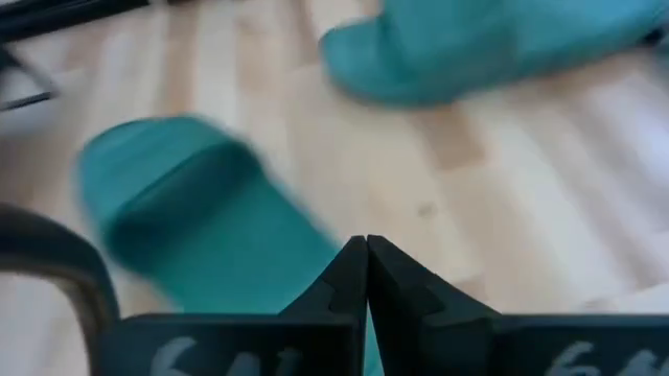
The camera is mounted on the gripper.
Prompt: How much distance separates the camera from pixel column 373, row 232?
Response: It's about 213 mm away.

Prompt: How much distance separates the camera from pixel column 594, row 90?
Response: It's about 247 mm away.

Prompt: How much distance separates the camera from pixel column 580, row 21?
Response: It's about 248 mm away.

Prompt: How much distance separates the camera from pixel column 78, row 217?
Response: It's about 259 mm away.

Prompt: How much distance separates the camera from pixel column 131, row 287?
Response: It's about 218 mm away.

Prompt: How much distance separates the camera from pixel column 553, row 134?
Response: It's about 231 mm away.

